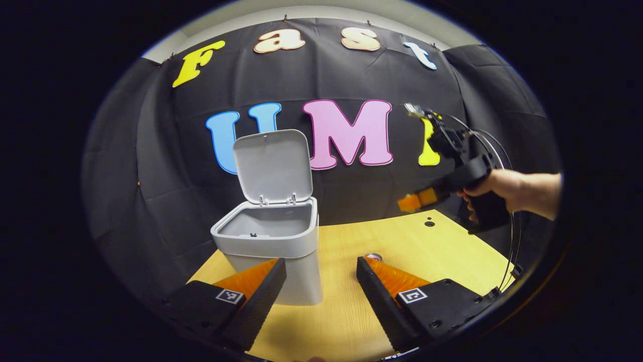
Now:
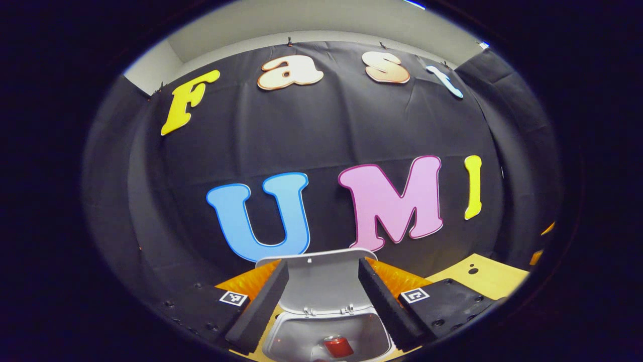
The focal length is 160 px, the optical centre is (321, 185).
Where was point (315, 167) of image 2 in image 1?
[287, 99]
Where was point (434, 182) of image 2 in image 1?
[383, 120]
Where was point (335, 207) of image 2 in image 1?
[298, 128]
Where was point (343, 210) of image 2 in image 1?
[305, 130]
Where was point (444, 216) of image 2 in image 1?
[393, 152]
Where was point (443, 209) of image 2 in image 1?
[393, 146]
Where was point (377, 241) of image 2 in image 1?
[330, 159]
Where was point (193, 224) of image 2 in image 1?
[191, 149]
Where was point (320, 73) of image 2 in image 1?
[303, 42]
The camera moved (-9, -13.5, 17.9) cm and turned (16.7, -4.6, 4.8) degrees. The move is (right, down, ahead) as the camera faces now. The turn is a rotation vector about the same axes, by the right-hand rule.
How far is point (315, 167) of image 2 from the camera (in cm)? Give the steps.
Same point in image 1: (287, 99)
Lens distortion: too large to triangulate
Estimated depth ≈ 43.7 cm
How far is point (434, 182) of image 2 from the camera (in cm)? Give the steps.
Same point in image 1: (383, 120)
Lens distortion: too large to triangulate
Estimated depth ≈ 44.3 cm
